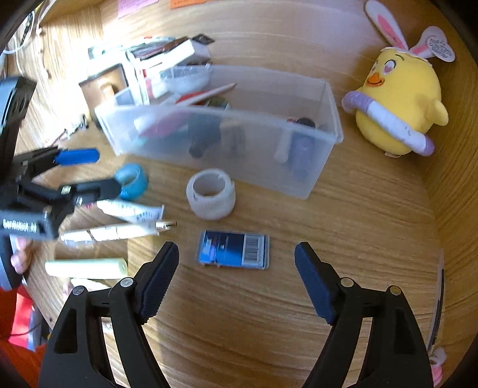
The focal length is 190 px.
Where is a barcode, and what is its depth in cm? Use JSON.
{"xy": [253, 249], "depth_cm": 13.0}
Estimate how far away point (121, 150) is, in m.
0.215
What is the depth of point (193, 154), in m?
0.172
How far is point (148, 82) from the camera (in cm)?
21.6
